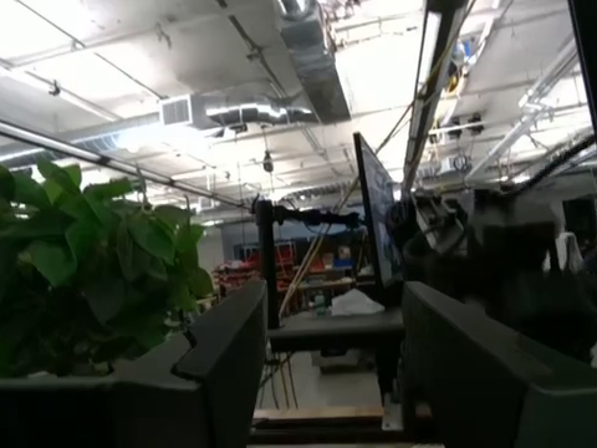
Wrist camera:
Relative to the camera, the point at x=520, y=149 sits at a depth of 5.2 m.
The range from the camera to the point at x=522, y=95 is 4.5 m.
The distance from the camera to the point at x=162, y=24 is 3.0 m.
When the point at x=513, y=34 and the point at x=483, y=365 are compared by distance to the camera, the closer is the point at x=483, y=365.
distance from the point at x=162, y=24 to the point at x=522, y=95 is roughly 3.9 m
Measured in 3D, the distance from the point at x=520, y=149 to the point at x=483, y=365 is 5.9 m.
